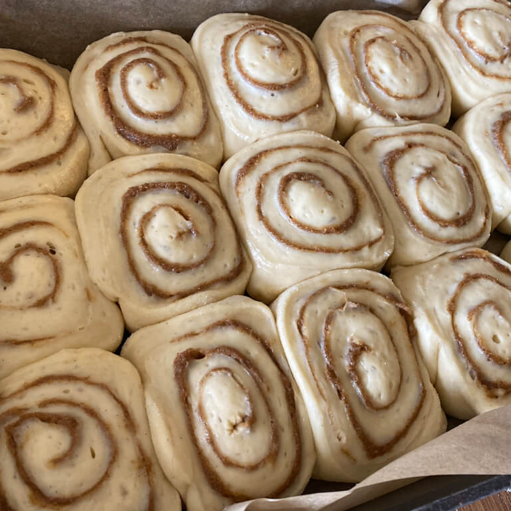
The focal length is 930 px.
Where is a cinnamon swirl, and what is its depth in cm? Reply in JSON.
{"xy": [222, 406], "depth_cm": 35.8}
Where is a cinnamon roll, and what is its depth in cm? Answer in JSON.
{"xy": [356, 370], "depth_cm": 37.9}
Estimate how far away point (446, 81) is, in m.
0.473
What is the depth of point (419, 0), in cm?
50.9
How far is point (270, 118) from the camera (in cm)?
43.0
